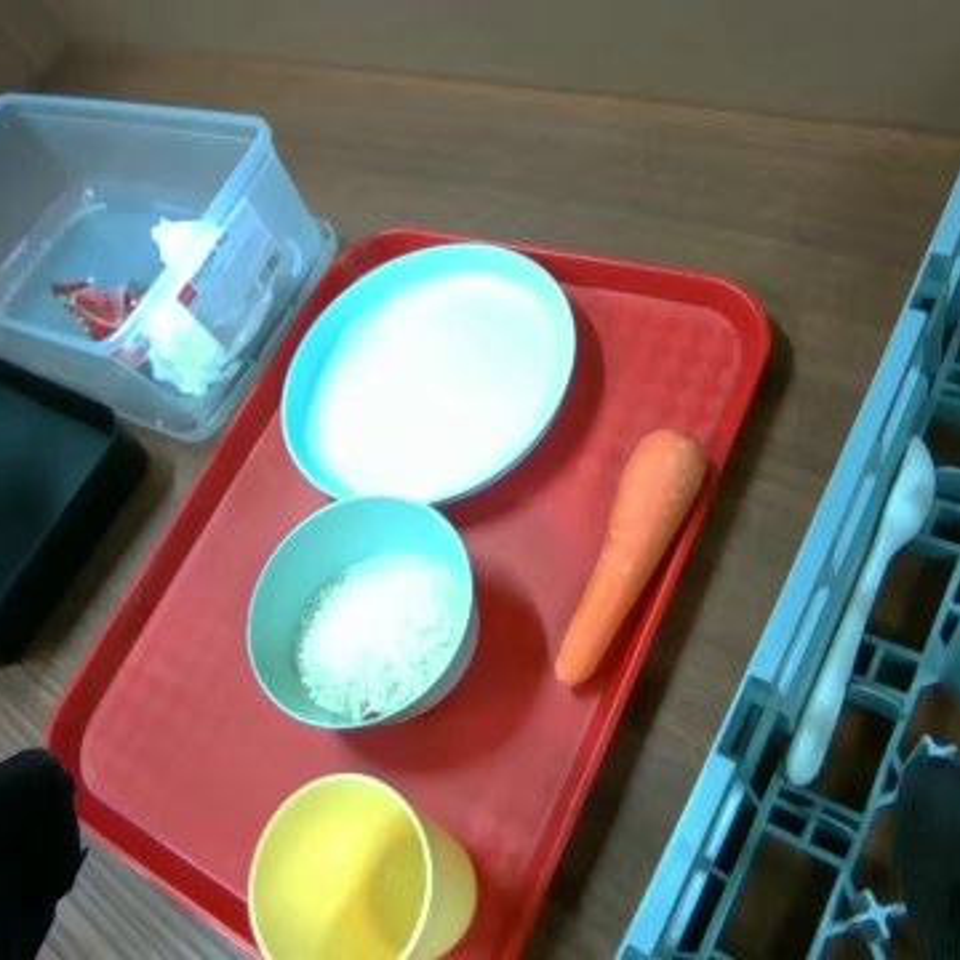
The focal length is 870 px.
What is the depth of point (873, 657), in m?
0.360
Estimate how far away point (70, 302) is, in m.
0.667
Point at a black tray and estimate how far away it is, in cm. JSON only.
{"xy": [14, 454], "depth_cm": 62.1}
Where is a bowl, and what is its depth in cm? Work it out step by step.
Pixel: (369, 529)
Edges: (249, 613), (476, 613)
Apparent size = 476 - 249 = 227 px
True size ≈ 11.7 cm
Distance from the camera = focal length × true size / apparent size = 870 × 11.7 / 227 = 44.8 cm
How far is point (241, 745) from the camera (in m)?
0.453
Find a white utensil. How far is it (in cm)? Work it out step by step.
Pixel: (913, 481)
Edges: (797, 784), (928, 455)
Apparent size = √((928 - 797)² + (784 - 455)²) = 354 px
True size ≈ 14.9 cm
Distance from the camera = focal length × true size / apparent size = 870 × 14.9 / 354 = 36.6 cm
